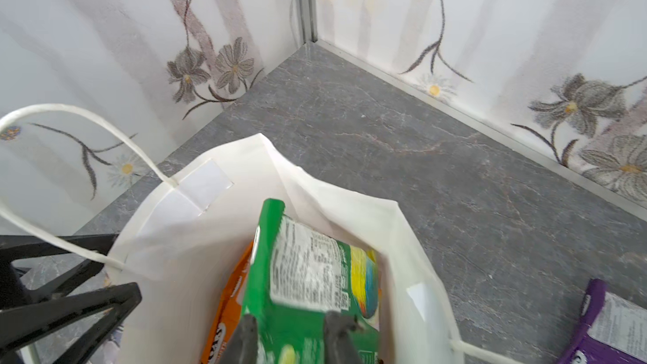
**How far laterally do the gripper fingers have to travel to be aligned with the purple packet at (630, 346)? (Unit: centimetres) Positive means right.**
+36

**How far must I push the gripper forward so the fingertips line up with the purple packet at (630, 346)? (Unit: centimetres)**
13

